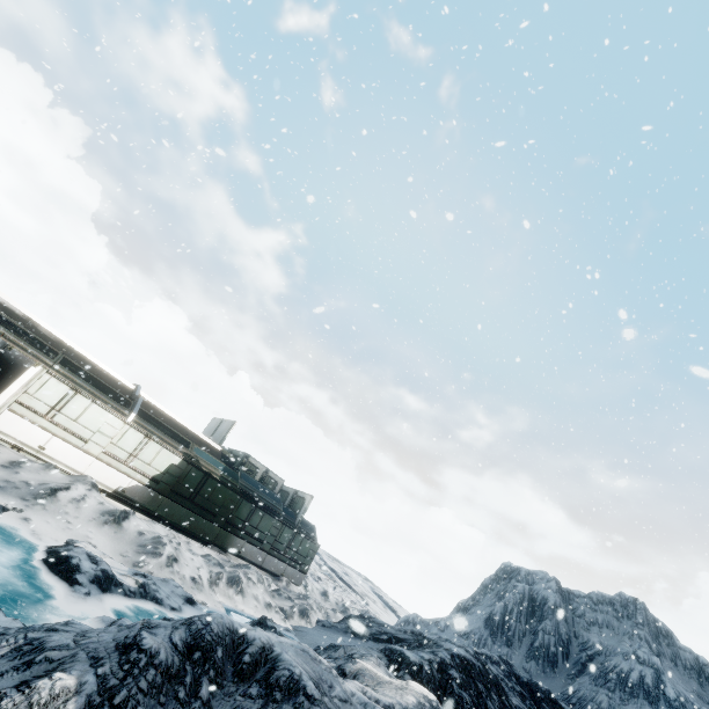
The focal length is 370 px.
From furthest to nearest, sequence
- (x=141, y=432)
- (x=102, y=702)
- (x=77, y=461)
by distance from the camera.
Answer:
(x=141, y=432) > (x=77, y=461) > (x=102, y=702)

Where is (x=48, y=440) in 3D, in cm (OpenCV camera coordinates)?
(-1204, 342, 1464)

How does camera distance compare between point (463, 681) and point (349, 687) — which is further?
point (463, 681)

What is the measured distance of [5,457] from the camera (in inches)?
504

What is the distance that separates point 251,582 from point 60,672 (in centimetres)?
1486

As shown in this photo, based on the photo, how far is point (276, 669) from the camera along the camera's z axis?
14.7ft

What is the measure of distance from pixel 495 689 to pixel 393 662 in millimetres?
5269

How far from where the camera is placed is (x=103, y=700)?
3405mm

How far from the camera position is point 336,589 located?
34.2 metres

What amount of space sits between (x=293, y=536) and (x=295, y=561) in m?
1.52

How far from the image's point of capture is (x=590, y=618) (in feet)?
96.3

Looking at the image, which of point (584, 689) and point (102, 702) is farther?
point (584, 689)

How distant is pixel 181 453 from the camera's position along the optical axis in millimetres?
18528

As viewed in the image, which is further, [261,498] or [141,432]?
[261,498]

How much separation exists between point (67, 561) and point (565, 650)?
33.4 meters

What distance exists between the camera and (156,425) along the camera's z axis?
22.5 meters

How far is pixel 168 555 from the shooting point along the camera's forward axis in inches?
495

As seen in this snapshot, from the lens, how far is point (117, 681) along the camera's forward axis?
11.7ft

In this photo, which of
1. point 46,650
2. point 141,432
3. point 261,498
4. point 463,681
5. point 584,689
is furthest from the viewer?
point 584,689

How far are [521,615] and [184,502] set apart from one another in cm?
2749

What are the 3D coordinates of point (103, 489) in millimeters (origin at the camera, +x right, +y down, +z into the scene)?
(-10694, 5784, 15878)

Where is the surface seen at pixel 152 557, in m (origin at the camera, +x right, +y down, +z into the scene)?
(-6.56, 6.62, 12.07)

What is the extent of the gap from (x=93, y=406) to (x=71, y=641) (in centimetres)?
1420
